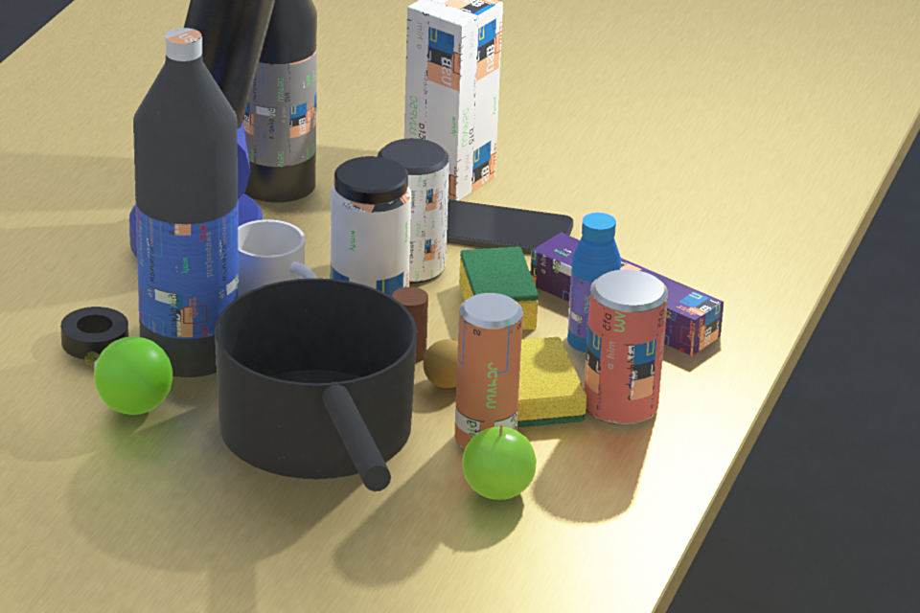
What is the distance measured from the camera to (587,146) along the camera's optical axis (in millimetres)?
2917

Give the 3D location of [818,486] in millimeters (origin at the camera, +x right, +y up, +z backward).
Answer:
(434, -217, -3487)

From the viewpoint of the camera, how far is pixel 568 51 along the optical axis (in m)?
3.10

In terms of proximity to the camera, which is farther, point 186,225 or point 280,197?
point 280,197

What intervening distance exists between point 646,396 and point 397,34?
780 mm

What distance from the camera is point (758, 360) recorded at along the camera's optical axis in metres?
2.58

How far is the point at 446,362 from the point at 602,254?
17.0cm

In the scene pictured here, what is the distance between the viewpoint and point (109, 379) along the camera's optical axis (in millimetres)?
2438

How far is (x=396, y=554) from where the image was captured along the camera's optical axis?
2.32 m

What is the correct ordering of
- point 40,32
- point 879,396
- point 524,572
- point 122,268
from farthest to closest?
point 879,396 → point 40,32 → point 122,268 → point 524,572

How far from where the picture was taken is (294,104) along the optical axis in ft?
9.01

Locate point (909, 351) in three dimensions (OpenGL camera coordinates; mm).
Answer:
(586, -58, -3756)

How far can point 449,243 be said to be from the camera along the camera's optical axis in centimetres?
274.1

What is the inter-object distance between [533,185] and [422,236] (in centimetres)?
23.1

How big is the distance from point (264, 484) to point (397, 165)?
33.9cm

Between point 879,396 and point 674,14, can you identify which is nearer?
point 674,14

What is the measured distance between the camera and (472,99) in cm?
276.9
